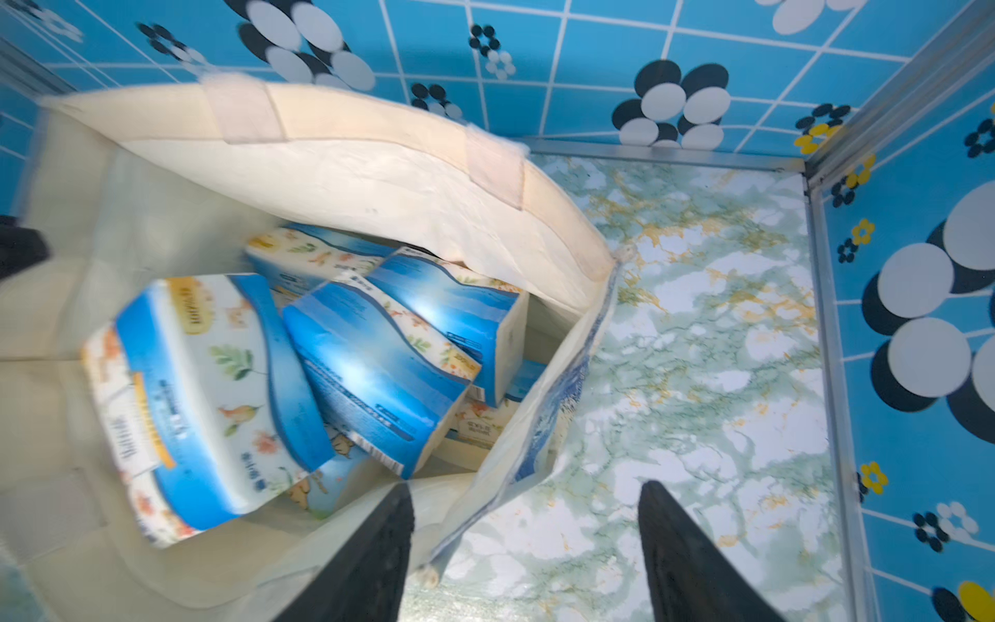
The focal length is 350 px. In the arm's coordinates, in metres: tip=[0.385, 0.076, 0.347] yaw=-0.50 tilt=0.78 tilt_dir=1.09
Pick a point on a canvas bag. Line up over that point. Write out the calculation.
Canvas bag: pixel (351, 177)
Spot straight below the gripper: (522, 445)
Gap right in the picture ≈ -0.107 m
Gap up in the picture ≈ 0.156 m
Picture right, in the arm's axes = (cos(yaw), sin(yaw)) = (cos(-0.50), sin(-0.50)) = (0.878, -0.479)
Picture up, in the arm's axes = (-sin(yaw), cos(yaw)) = (0.479, 0.878)
Move = gap right × picture right + gap up × picture up = -0.107 × (0.878, -0.479) + 0.156 × (0.479, 0.878) = (-0.019, 0.188) m
Goal = tip + move = (0.385, 0.076) + (-0.019, 0.188) = (0.366, 0.264) m
Distance to move = √((-0.019)² + 0.188²) = 0.189 m
Lined up before the move (within 0.02 m)? 0.189 ≥ 0.02, so no
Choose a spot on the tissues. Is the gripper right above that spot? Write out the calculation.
Tissues: pixel (371, 351)
Spot straight below the gripper: (522, 445)
Gap right in the picture ≈ -0.103 m
Gap up in the picture ≈ 0.063 m
Picture right, in the arm's axes = (cos(yaw), sin(yaw)) = (cos(-0.50), sin(-0.50)) = (0.878, -0.479)
Picture up, in the arm's axes = (-sin(yaw), cos(yaw)) = (0.479, 0.878)
Move = gap right × picture right + gap up × picture up = -0.103 × (0.878, -0.479) + 0.063 × (0.479, 0.878) = (-0.060, 0.105) m
Goal = tip + move = (0.385, 0.076) + (-0.060, 0.105) = (0.325, 0.181) m
Distance to move = √((-0.060)² + 0.105²) = 0.121 m
Lined up (within 0.02 m)? 0.121 ≥ 0.02, so no
